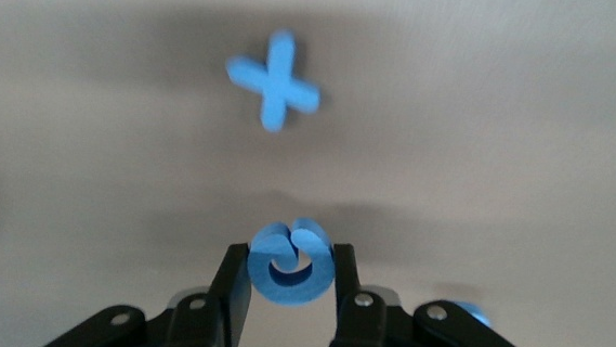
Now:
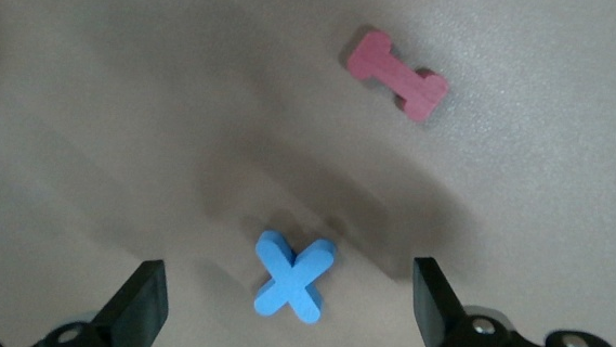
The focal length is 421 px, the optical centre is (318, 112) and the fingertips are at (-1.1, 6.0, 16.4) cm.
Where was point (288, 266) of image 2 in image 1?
[266, 75]
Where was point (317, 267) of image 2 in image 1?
[285, 56]
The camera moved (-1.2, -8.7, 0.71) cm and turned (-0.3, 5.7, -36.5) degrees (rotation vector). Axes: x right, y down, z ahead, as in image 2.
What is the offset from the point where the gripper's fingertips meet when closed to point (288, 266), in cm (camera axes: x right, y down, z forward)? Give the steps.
In image 1: (266, 75)
Lens distortion: small
Corrected for the turn = (266, 75) rotated by (0.3, -5.7, 36.5) degrees = (259, 35)
Disparity in y = 35 - 266 = -231 px
Pixels from centre = 35 - 112 = -77 px
Depth = (focal length * move down - pixels from centre * move ahead) / disparity = (421 * (-8.7) - (-77) * 0.71) / (-231) = (-3662.7 - (-54.67)) / (-231) = -3608.03 / (-231) = 15.6 cm
Right of the camera = (x - centre x) * depth / focal length = (288 - 318) * 15.6 / 421 = -1.1 cm
Down from the camera = (y - centre y) * depth / focal length = (266 - 112) * 15.6 / 421 = 5.7 cm
Offset = (right, down, depth) - fingertips = (-1.1, 5.7, 15.6) - (-1.1, 6.0, 16.4) = (0.0, -0.3, -0.8) cm
Between the fingers? yes
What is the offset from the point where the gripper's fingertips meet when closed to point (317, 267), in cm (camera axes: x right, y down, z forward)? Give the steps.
In image 1: (285, 56)
Lens distortion: small
Corrected for the turn = (285, 56) rotated by (0.3, -5.7, 36.5) degrees = (286, 32)
Disparity in y = 32 - 267 = -235 px
Pixels from centre = 32 - 112 = -80 px
Depth = (focal length * move down - pixels from centre * move ahead) / disparity = (421 * (-8.7) - (-80) * 0.71) / (-235) = (-3662.7 - (-56.8)) / (-235) = -3605.9 / (-235) = 15.3 cm
Right of the camera = (x - centre x) * depth / focal length = (317 - 318) * 15.3 / 421 = 0.0 cm
Down from the camera = (y - centre y) * depth / focal length = (267 - 112) * 15.3 / 421 = 5.6 cm
Offset = (right, down, depth) - fingertips = (0.0, 5.6, 15.3) - (-1.1, 6.0, 16.4) = (1.1, -0.4, -1.1) cm
Between the fingers? yes
